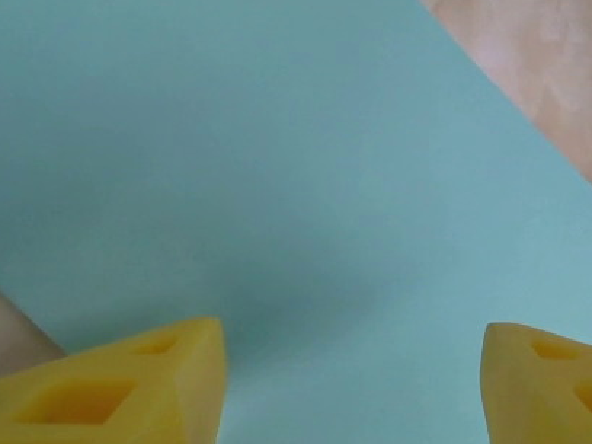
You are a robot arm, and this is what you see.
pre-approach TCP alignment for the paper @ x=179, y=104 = left: 3 cm; up: 3 cm
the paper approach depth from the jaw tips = 3 cm
